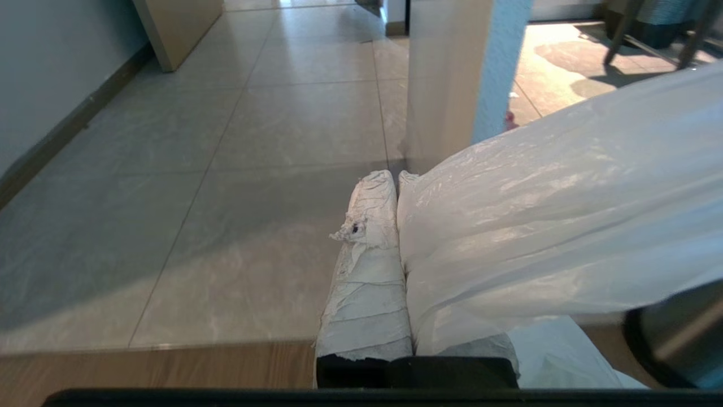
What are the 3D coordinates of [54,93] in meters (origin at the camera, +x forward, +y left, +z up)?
(1.379, 1.171, 0.430)

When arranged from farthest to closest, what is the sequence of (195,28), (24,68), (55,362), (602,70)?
(195,28)
(602,70)
(24,68)
(55,362)

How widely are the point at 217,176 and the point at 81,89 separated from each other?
83.5 centimetres

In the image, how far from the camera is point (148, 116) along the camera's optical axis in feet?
5.048

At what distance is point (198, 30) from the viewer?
2.150 metres

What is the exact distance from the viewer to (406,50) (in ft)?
6.383

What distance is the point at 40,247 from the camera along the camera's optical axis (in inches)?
40.23

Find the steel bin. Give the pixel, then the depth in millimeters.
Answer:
(678, 334), 655 millimeters

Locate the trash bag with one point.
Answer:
(553, 210)

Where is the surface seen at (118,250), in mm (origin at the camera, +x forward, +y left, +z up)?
(1002, 670, -120)

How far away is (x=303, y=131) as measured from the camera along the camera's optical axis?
140.3 cm

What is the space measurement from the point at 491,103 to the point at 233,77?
1.652 m

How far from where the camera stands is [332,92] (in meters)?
1.622

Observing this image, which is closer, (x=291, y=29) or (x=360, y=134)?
(x=360, y=134)

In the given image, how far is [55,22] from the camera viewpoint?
1.400 metres

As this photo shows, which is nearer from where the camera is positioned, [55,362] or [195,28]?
[55,362]

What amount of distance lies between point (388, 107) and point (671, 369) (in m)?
1.191

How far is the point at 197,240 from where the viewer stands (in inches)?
40.10

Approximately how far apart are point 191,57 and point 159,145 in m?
0.874
